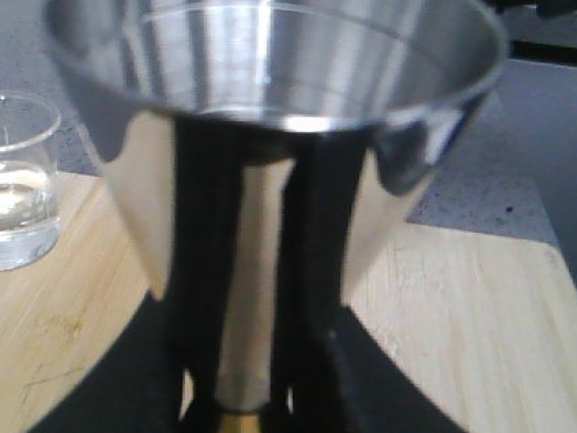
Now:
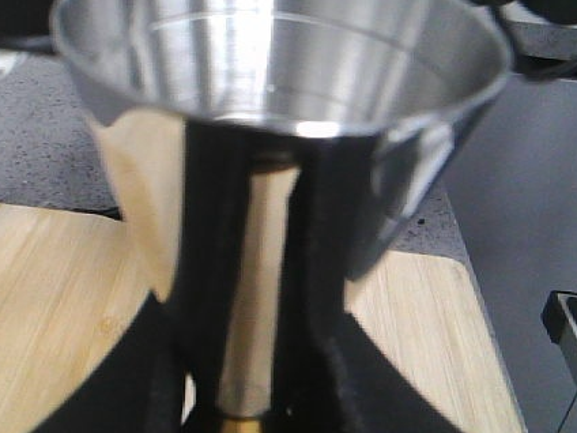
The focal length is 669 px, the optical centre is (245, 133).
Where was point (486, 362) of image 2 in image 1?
out of view
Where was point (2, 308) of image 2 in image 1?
[114, 272]
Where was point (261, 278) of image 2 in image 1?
moved
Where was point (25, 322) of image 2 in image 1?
[136, 285]
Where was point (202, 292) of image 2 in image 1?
on the gripper
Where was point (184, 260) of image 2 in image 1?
on the gripper
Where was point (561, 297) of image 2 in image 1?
out of view
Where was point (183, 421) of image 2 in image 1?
on the gripper
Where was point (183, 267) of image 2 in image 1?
on the gripper
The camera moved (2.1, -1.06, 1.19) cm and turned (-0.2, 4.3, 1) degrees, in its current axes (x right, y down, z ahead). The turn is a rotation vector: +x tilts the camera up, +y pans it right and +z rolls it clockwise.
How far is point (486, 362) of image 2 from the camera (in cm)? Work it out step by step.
In image 1: out of view, so can't triangulate
Estimated depth ≈ 27.2 cm
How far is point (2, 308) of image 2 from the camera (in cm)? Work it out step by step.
In image 1: (114, 272)
Lens distortion: small
With the camera's turn undone = (114, 272) rotated by (0.2, -4.3, -1) degrees = (64, 275)
Disparity in x = 64 - 2 = 62 px
Pixels from centre = 64 - 245 = -181 px
Depth = (focal length * move right - pixels from centre * move ahead) / disparity = (669 * 2.1 - (-181) * 1.19) / 62 = (1404.9 - (-215.39)) / 62 = 1620.29 / 62 = 26.1 cm
